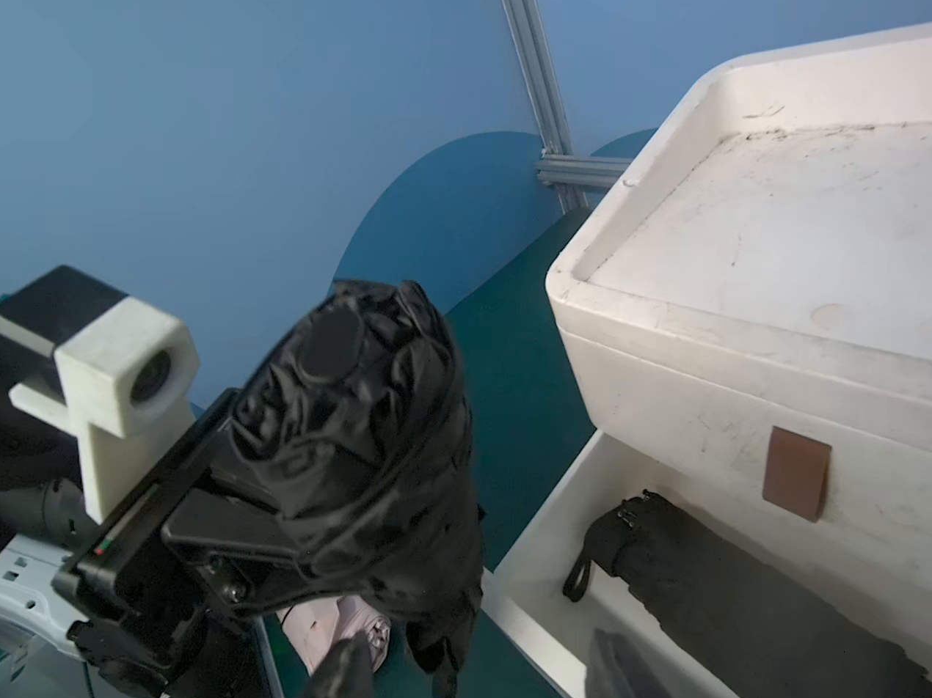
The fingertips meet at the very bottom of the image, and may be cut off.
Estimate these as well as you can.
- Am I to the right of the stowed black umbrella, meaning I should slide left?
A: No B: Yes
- A
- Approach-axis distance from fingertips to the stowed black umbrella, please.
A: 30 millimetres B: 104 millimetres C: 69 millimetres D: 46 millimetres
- B
